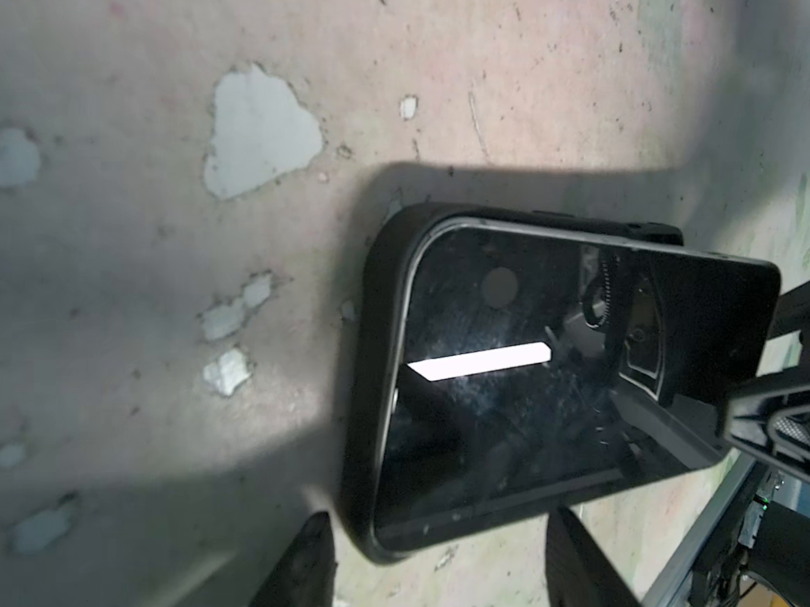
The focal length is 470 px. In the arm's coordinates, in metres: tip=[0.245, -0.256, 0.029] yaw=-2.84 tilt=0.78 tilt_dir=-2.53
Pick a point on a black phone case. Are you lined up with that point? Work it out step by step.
Black phone case: at (364, 354)
Spot straight below the gripper: (403, 506)
Error right in the image ≈ -0.004 m
Error up in the image ≈ 0.032 m
Image right, in the arm's axes = (cos(yaw), sin(yaw)) = (cos(-2.84), sin(-2.84)) = (-0.955, -0.297)
Image up, in the arm's axes = (-sin(yaw), cos(yaw)) = (0.297, -0.955)
Move = error right · image right + error up · image up = -0.004 · (-0.955, -0.297) + 0.032 · (0.297, -0.955) = (0.013, -0.029) m
Goal = tip + move = (0.245, -0.256) + (0.013, -0.029) = (0.258, -0.285) m
Distance to move = √(0.013² + (-0.029)²) = 0.032 m
Lined up (within 0.02 m)? 0.032 ≥ 0.02, so no
